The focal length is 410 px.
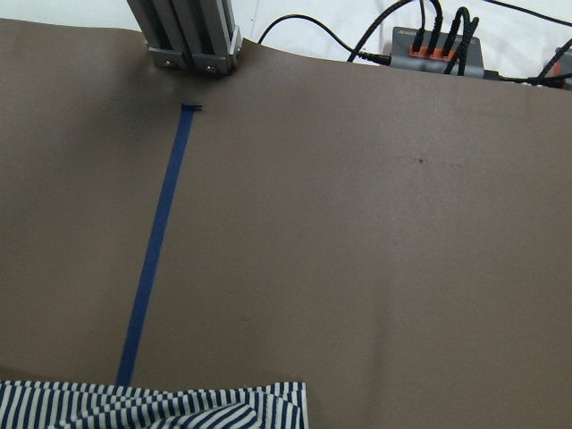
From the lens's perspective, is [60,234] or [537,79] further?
[537,79]

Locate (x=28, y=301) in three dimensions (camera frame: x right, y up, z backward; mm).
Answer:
(-183, -62, -291)

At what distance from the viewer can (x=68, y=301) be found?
29.1 centimetres

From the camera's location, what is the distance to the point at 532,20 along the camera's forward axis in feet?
1.542

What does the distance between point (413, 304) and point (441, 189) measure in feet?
0.292

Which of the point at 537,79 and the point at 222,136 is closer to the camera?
the point at 222,136

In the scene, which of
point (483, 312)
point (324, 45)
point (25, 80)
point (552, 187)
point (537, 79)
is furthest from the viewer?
point (324, 45)

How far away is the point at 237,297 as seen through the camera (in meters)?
0.292

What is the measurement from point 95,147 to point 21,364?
6.39 inches

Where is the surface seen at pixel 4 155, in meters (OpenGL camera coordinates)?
(-0.219, 0.044, -0.320)

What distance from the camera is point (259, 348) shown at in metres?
0.283

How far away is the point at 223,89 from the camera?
33.4 cm

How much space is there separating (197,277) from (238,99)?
0.473 feet

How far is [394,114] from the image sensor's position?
1.077 ft

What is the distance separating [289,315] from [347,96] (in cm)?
17.8

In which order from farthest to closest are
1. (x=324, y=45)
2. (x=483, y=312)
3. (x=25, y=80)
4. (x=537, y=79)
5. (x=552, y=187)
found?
(x=324, y=45) → (x=537, y=79) → (x=25, y=80) → (x=552, y=187) → (x=483, y=312)

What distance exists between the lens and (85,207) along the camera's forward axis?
0.309 m

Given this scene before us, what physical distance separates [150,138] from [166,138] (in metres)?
0.013

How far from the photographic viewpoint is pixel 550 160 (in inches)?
12.54

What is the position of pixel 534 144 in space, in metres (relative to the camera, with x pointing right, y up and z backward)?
(0.193, 0.054, -0.322)

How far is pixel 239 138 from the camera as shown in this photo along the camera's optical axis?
1.061 feet

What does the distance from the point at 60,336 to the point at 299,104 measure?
244 mm

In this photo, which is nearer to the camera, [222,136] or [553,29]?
[222,136]
